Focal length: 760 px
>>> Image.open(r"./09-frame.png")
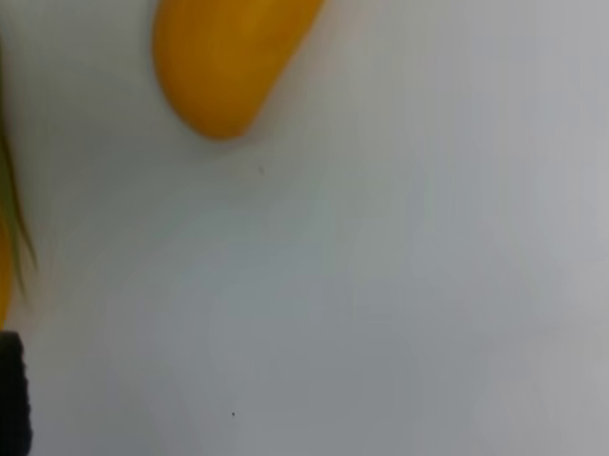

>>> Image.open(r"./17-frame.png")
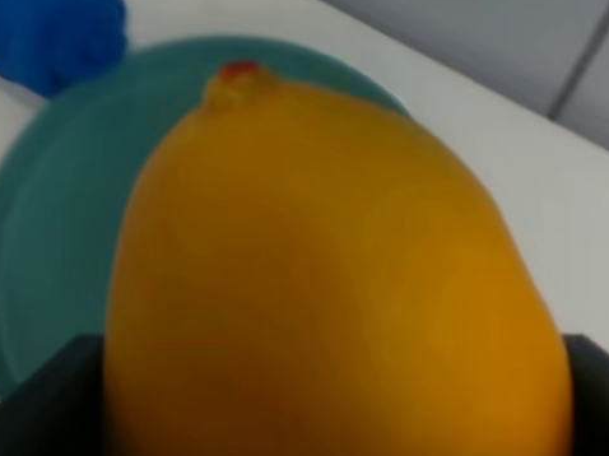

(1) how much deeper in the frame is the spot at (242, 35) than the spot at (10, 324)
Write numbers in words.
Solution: Six centimetres.
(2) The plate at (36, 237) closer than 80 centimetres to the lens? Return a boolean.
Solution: True
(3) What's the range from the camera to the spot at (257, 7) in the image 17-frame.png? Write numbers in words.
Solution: Forty-one centimetres.
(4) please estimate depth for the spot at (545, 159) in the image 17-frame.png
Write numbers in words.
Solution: Thirty-nine centimetres.
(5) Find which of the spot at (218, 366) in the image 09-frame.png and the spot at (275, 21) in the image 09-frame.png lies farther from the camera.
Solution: The spot at (218, 366) in the image 09-frame.png.
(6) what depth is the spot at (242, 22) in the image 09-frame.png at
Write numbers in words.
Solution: Thirty-two centimetres.
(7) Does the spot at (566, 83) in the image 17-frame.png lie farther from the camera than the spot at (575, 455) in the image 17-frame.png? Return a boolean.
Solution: True
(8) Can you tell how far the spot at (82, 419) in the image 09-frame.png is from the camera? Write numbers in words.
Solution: Forty-one centimetres.
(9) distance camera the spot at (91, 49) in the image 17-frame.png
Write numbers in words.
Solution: Thirty-six centimetres.
